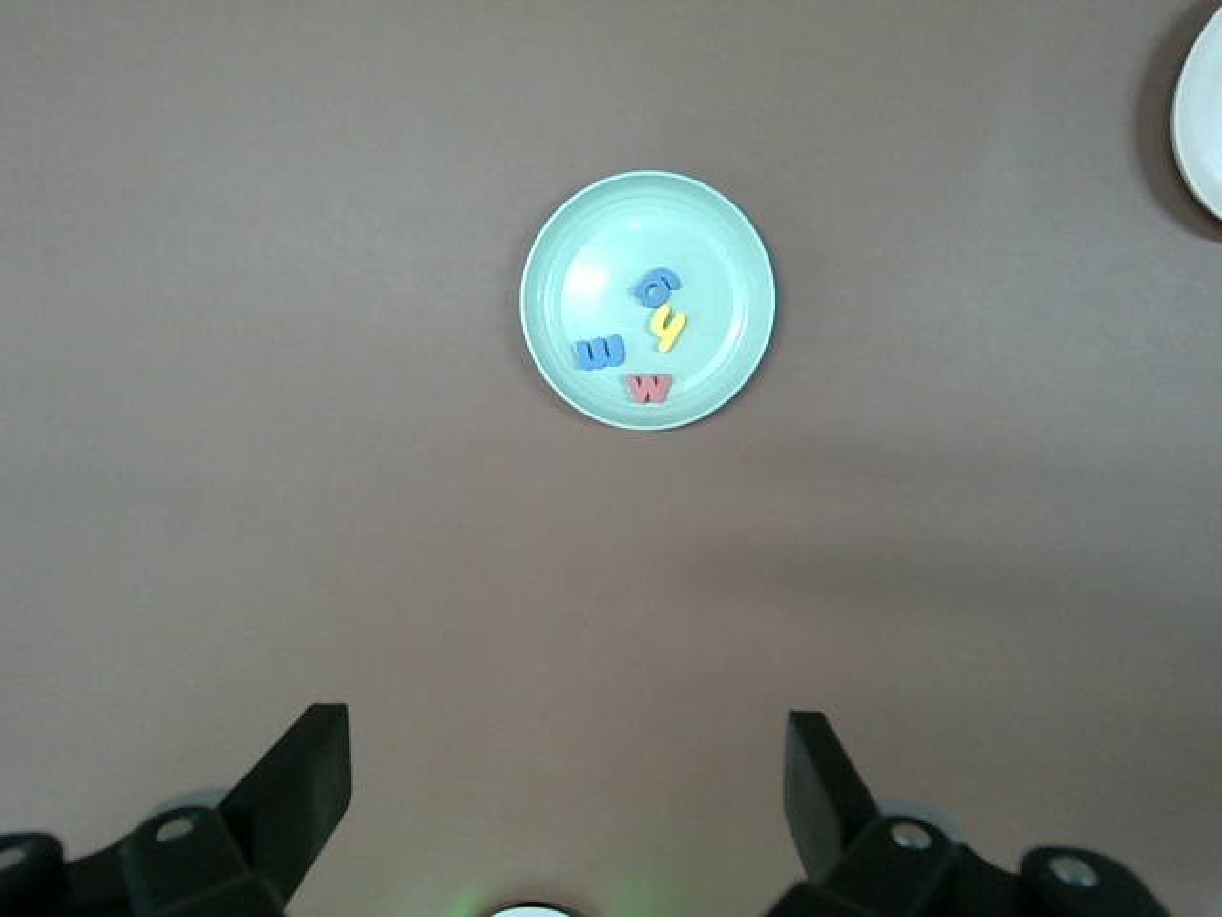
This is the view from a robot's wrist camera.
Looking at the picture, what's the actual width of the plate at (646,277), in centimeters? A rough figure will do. Around 20 cm.
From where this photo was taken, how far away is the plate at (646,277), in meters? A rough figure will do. Around 0.59 m.
